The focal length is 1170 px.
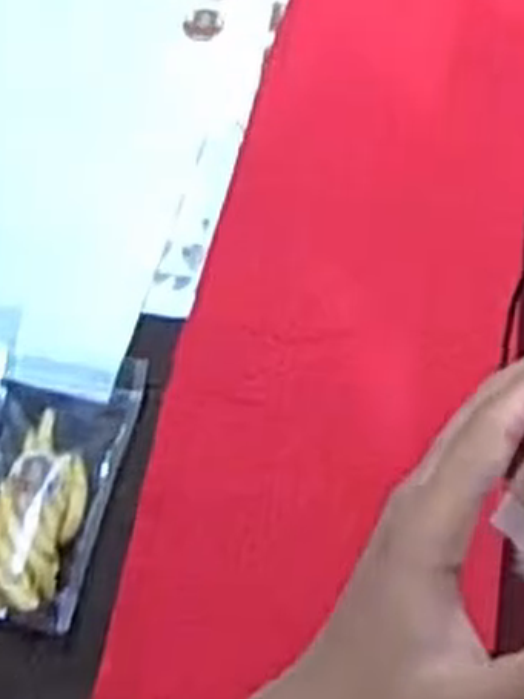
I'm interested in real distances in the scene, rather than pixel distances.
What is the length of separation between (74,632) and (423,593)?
0.399m

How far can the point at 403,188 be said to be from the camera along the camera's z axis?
0.813 m

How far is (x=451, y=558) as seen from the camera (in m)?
0.347

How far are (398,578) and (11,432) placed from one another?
1.465ft

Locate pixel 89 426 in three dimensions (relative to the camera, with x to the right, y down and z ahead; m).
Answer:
(-0.109, 0.048, 0.757)

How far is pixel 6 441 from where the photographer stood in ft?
2.452

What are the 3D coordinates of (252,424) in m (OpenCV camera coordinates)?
(-0.006, 0.048, 0.775)

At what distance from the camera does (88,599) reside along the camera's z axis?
0.706 m

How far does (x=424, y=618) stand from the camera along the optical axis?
0.345 m

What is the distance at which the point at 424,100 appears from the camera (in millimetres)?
803

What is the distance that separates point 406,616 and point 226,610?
1.370 ft

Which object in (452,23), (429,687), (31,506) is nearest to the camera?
(429,687)

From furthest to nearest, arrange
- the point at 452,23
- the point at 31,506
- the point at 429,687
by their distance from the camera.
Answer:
1. the point at 452,23
2. the point at 31,506
3. the point at 429,687

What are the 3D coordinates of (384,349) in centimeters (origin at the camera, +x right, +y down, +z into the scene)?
(8.6, -0.1, 82.0)

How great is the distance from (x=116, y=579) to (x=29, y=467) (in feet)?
0.285

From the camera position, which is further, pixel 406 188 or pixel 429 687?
pixel 406 188

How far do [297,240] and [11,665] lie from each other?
326 mm

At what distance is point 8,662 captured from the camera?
763mm

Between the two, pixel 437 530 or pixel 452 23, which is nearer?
pixel 437 530

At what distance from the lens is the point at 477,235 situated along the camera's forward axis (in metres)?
0.828

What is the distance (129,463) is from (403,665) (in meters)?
0.412

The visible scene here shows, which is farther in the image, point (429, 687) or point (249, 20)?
point (249, 20)

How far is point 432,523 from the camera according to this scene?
0.350m
